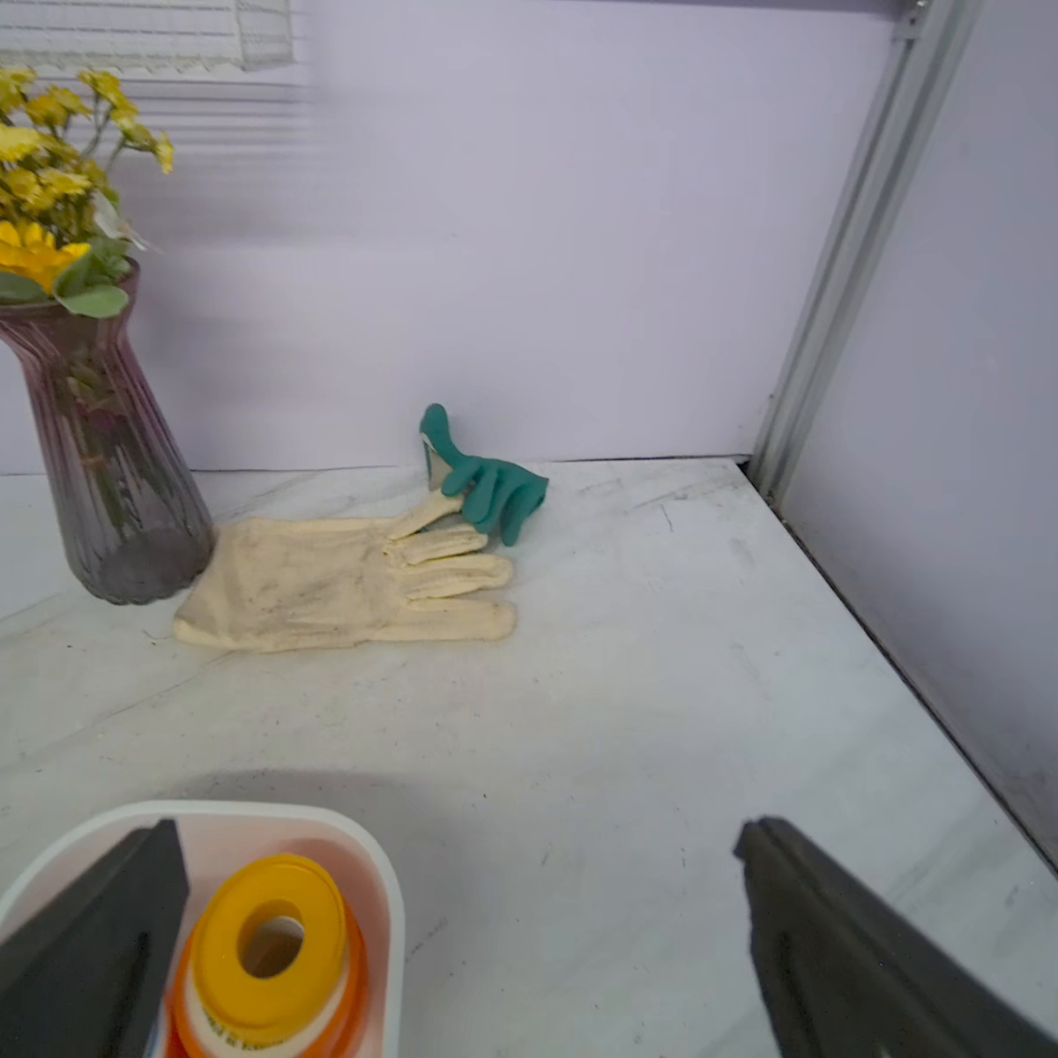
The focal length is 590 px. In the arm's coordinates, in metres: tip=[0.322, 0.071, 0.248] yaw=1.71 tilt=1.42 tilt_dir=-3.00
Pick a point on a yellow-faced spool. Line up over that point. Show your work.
Yellow-faced spool: at (271, 944)
Going straight down, the gripper lands: below the picture
Error right in the picture ≈ -0.074 m
Error up in the picture ≈ 0.055 m
Picture right, in the arm's axes = (cos(yaw), sin(yaw)) = (cos(1.71), sin(1.71)) = (-0.139, 0.990)
Picture up, in the arm's axes = (-sin(yaw), cos(yaw)) = (-0.990, -0.139)
Move = error right × picture right + error up × picture up = -0.074 × (-0.139, 0.990) + 0.055 × (-0.990, -0.139) = (-0.044, -0.081) m
New position = tip + move = (0.322, 0.071) + (-0.044, -0.081) = (0.278, -0.010) m
Length of the move = √((-0.044)² + (-0.081)²) = 0.092 m
Lined up to begin with (within 0.02 m)? 0.092 ≥ 0.02, so no
